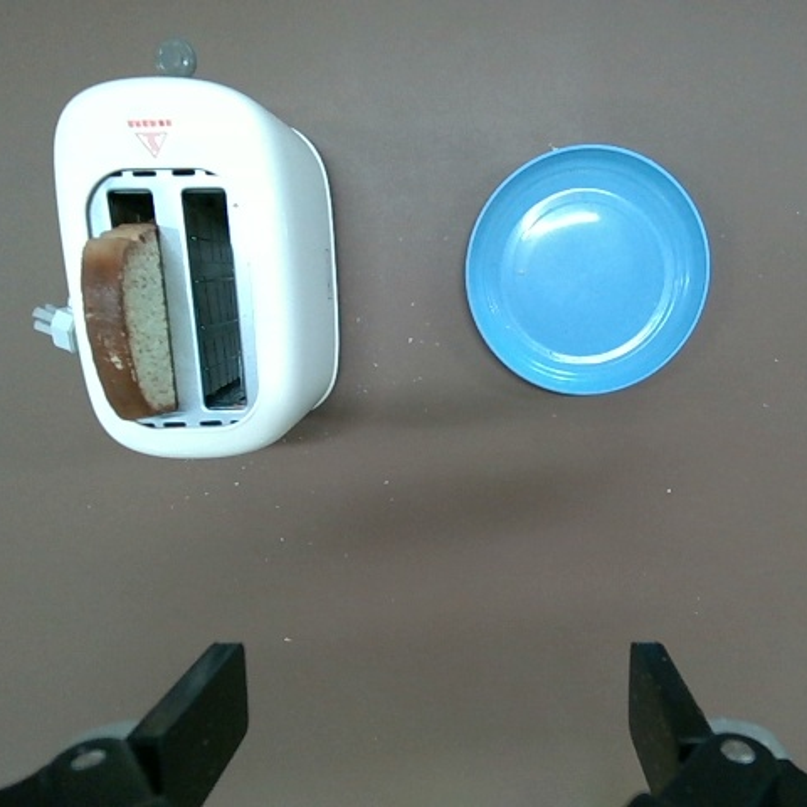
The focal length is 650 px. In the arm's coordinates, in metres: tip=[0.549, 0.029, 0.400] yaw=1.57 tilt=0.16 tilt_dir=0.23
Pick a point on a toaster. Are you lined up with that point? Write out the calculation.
Toaster: at (182, 155)
Where the gripper would land: (451, 368)
Error right in the picture ≈ -0.145 m
Error up in the picture ≈ 0.154 m
Picture right, in the arm's axes = (cos(yaw), sin(yaw)) = (cos(1.57), sin(1.57)) = (0.001, 1.000)
Picture up, in the arm's axes = (-sin(yaw), cos(yaw)) = (-1.000, 0.001)
Move = error right × picture right + error up × picture up = -0.145 × (0.001, 1.000) + 0.154 × (-1.000, 0.001) = (-0.154, -0.145) m
New position = tip + move = (0.549, 0.029) + (-0.154, -0.145) = (0.395, -0.116) m
Length of the move = √((-0.154)² + (-0.145)²) = 0.212 m
Lined up (within 0.02 m)? 0.212 ≥ 0.02, so no
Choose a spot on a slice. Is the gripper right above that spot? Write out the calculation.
Slice: at (126, 318)
Where the gripper would land: (451, 368)
Error right in the picture ≈ -0.162 m
Error up in the picture ≈ 0.069 m
Picture right, in the arm's axes = (cos(yaw), sin(yaw)) = (cos(1.57), sin(1.57)) = (0.001, 1.000)
Picture up, in the arm's axes = (-sin(yaw), cos(yaw)) = (-1.000, 0.001)
Move = error right × picture right + error up × picture up = -0.162 × (0.001, 1.000) + 0.069 × (-1.000, 0.001) = (-0.069, -0.162) m
New position = tip + move = (0.549, 0.029) + (-0.069, -0.162) = (0.480, -0.133) m
Length of the move = √((-0.069)² + (-0.162)²) = 0.176 m
Lined up (within 0.02 m)? 0.176 ≥ 0.02, so no
